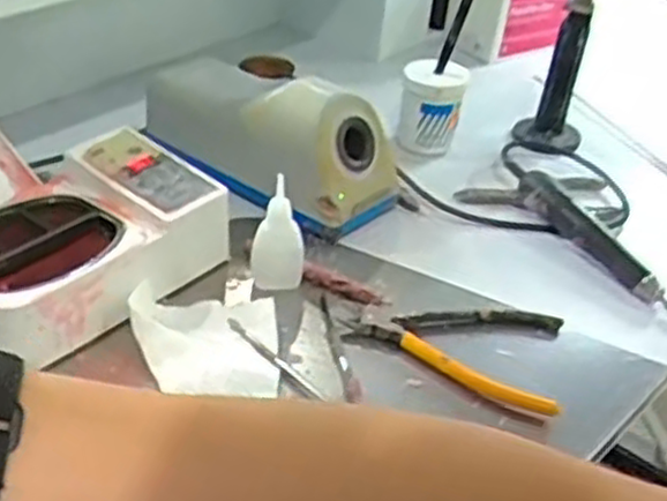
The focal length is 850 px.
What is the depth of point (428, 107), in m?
0.722
